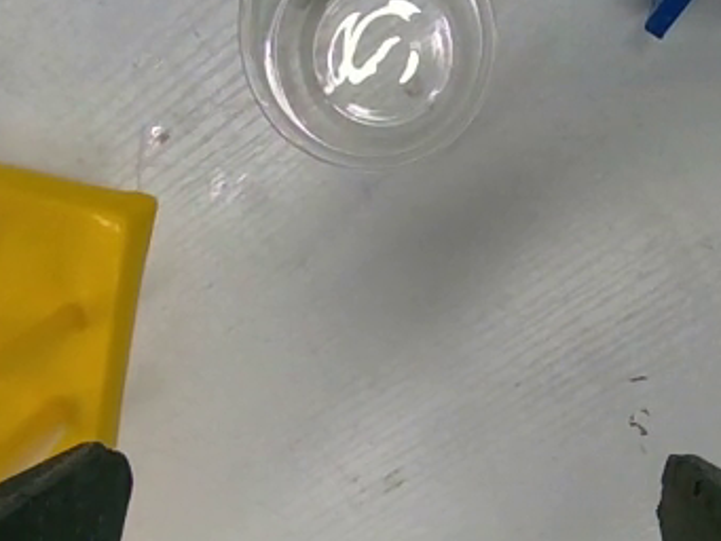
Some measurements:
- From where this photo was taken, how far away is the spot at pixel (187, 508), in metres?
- 0.309m
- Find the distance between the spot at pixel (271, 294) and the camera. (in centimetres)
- 29.3cm
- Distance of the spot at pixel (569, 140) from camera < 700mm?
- yes
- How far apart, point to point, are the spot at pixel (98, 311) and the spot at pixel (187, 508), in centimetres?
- 7.5cm
